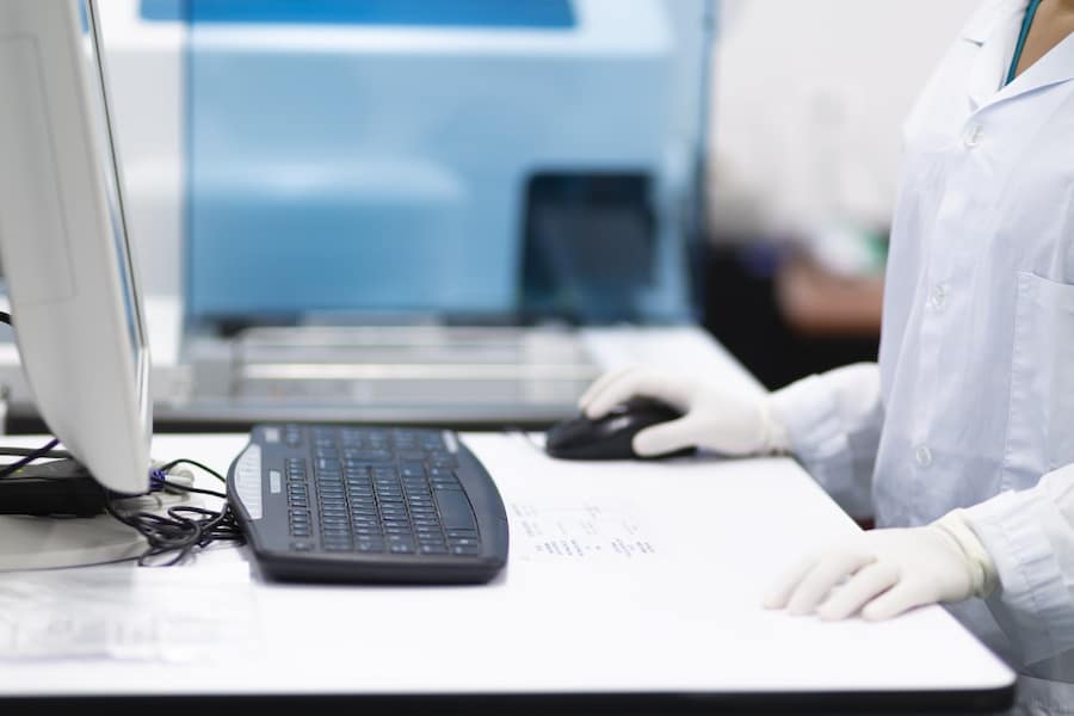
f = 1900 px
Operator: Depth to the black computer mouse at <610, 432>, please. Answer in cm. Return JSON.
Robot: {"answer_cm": 162.5}
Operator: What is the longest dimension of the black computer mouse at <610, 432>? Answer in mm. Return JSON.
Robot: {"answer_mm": 120}
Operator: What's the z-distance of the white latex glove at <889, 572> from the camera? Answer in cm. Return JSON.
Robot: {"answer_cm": 132.0}
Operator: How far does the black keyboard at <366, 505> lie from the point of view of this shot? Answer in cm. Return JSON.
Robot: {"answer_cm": 141.3}
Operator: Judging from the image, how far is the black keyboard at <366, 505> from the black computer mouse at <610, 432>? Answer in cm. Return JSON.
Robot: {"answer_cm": 28.8}
